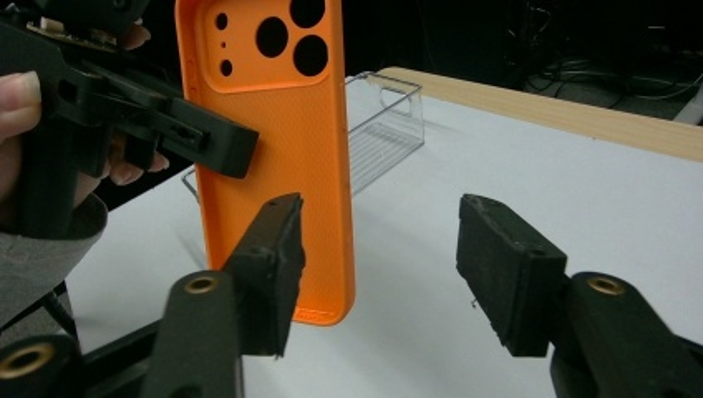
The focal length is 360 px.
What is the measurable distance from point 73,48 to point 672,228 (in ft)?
1.324

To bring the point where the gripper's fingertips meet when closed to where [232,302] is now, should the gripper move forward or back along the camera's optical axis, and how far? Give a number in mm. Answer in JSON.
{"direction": "back", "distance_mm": 52}

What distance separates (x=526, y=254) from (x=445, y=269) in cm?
23.5

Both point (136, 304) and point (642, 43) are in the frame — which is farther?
point (642, 43)

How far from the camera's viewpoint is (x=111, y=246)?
41.9 cm

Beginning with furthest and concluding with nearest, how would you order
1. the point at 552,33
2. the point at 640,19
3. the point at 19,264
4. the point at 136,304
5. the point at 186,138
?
1. the point at 552,33
2. the point at 640,19
3. the point at 136,304
4. the point at 19,264
5. the point at 186,138

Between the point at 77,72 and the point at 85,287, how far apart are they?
32.3 cm

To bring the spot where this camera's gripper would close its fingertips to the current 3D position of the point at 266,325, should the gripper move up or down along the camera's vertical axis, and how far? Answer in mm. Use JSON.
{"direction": "down", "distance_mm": 19}

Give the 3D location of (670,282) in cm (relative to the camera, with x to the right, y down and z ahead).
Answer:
(22.1, 5.8, 24.7)

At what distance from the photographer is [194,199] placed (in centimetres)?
45.2

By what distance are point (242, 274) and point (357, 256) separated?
0.263 metres

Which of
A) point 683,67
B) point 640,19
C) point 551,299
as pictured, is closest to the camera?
point 551,299

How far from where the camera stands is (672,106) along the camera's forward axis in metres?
1.338

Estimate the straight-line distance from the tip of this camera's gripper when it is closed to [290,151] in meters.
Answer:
0.064

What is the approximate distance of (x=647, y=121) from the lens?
407 mm

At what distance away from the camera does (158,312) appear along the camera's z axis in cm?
32.9

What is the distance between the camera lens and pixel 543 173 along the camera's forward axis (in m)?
0.353

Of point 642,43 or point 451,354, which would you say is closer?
point 451,354

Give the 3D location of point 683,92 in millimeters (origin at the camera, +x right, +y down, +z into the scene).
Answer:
(1282, -409, 1380)

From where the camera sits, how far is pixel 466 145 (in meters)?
0.416

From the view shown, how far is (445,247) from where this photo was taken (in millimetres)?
312

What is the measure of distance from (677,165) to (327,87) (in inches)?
13.84

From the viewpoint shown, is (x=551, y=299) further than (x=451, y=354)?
No

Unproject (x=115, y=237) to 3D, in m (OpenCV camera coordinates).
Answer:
(-0.283, 0.048, 0.431)

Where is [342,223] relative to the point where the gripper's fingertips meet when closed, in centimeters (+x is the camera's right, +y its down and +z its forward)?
(-1.2, 0.4, 3.6)

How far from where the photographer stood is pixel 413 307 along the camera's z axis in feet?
0.908

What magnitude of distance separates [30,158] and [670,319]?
1.272 feet
